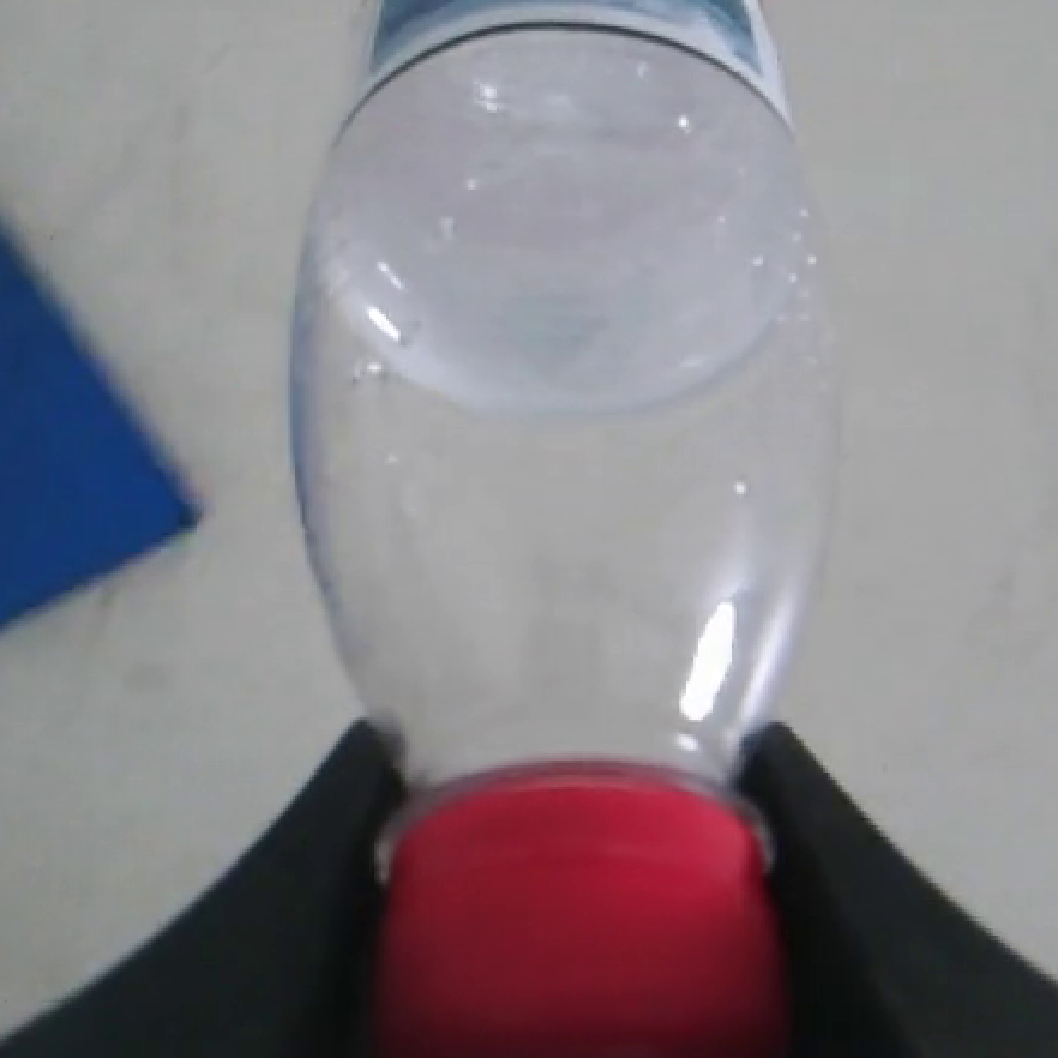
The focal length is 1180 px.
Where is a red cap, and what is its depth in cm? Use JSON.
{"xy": [579, 936], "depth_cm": 7.8}
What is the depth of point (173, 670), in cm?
32.5
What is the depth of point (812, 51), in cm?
38.7
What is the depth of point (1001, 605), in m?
0.355
